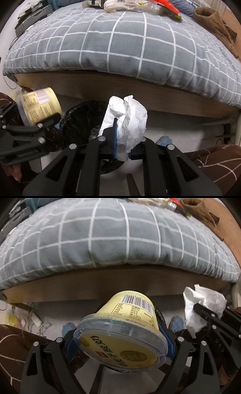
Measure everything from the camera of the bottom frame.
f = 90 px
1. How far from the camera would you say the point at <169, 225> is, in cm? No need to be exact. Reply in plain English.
The point at <169, 225> is at a depth of 10cm.
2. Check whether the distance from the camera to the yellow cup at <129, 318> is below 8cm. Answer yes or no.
Yes.
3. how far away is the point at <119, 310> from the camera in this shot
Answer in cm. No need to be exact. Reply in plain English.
Along the camera's viewing axis, the point at <119, 310> is 7cm out.
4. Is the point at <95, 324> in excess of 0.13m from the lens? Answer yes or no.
No.
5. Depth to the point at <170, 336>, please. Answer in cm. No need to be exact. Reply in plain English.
In camera coordinates, the point at <170, 336> has a depth of 7cm.
